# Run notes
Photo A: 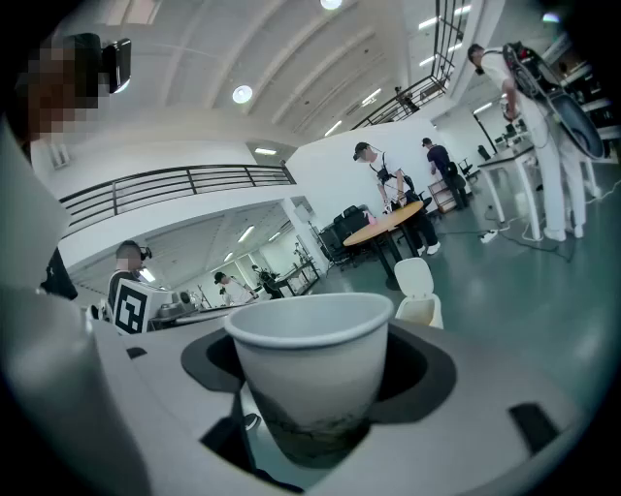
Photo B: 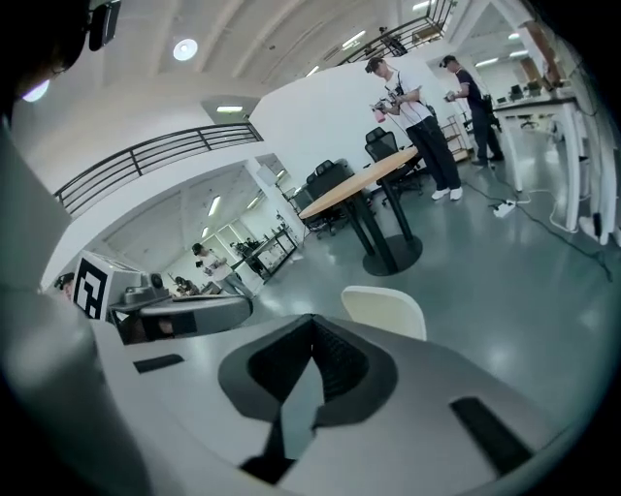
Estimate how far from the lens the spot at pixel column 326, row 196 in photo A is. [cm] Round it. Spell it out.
Three hundred ninety-eight centimetres

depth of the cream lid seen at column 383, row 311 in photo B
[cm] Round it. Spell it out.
Twenty-seven centimetres

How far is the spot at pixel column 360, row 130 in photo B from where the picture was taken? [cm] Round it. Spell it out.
Two hundred eighteen centimetres

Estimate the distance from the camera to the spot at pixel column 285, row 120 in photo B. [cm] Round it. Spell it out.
Two hundred seventy-one centimetres

